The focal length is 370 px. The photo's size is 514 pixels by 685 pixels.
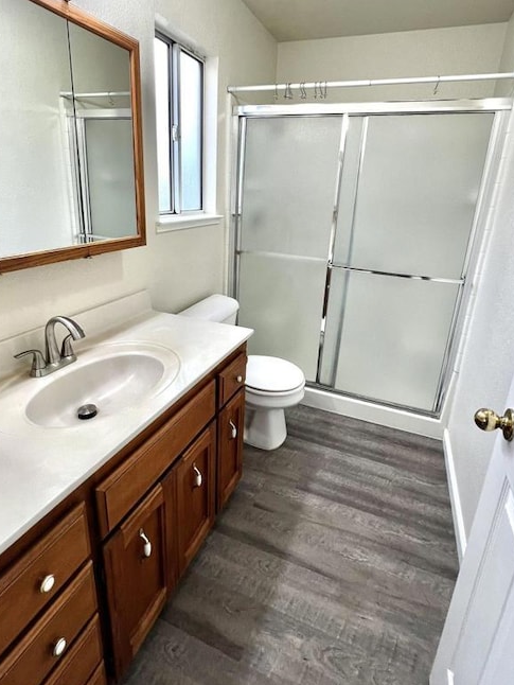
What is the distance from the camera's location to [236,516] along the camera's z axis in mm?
1745

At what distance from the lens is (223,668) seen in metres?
1.26

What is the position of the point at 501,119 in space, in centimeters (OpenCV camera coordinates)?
(118, -108, 167)

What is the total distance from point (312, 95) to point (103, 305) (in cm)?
215

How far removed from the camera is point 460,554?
1.61 meters

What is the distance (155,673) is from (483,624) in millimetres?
956

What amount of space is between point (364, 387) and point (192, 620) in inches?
61.6

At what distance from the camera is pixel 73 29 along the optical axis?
3.41 feet

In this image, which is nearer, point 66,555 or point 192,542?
point 66,555

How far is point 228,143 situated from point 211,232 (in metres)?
0.56

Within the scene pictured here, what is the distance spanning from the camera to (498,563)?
0.81 meters

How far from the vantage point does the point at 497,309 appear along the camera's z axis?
1501 mm

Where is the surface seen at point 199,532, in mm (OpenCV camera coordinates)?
(-215, 699, 1490)

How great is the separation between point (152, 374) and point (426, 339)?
1.64 meters

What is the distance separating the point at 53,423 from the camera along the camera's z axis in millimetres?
1129

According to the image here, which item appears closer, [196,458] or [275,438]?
[196,458]

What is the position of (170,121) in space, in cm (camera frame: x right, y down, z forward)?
(-44, -112, 175)

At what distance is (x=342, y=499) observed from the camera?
73.5 inches

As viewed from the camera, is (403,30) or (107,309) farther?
(403,30)

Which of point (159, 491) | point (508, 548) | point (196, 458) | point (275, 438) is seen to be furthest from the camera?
point (275, 438)

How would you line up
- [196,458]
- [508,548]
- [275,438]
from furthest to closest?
[275,438]
[196,458]
[508,548]

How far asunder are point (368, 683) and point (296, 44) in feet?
11.1

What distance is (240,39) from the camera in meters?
1.96
